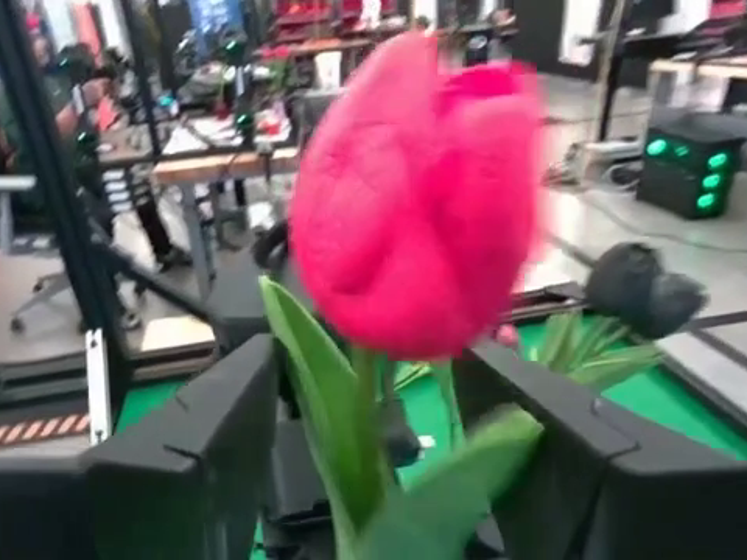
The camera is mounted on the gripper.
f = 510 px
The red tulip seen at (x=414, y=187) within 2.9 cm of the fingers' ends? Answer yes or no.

no

